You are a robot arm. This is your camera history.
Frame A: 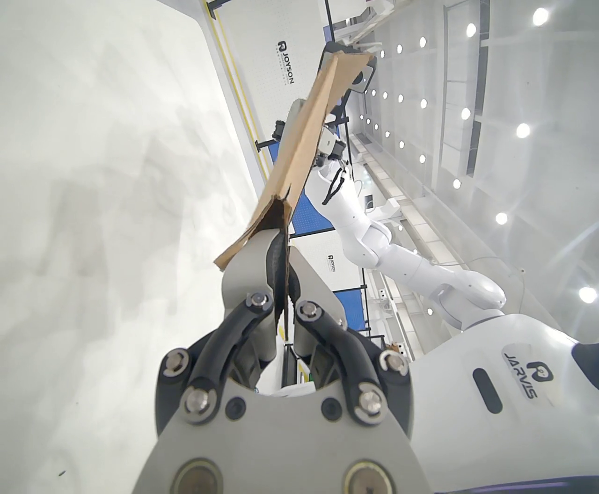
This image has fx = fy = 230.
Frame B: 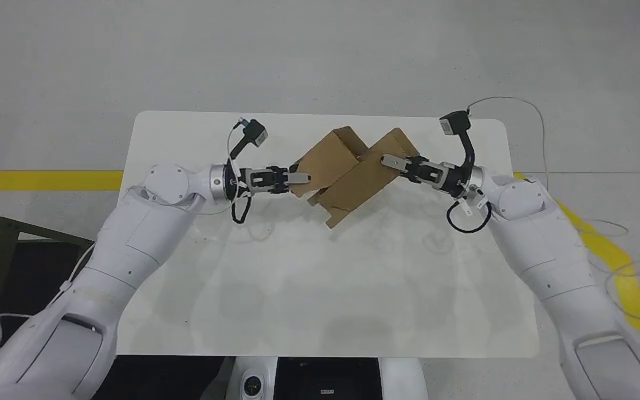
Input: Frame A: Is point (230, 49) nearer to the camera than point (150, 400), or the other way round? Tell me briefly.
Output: Looking at point (150, 400) and point (230, 49), what sits nearer the lens is point (150, 400).
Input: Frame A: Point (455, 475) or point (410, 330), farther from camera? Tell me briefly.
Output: Out of point (455, 475) and point (410, 330), the one further from the camera is point (410, 330).
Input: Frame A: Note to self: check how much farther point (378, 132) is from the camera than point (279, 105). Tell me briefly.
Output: Point (378, 132) is farther from the camera than point (279, 105) by 3.50 meters.
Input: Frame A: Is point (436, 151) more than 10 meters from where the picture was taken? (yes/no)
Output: No
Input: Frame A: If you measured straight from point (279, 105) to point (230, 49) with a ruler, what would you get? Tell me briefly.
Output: The distance of point (279, 105) from point (230, 49) is about 0.78 meters.
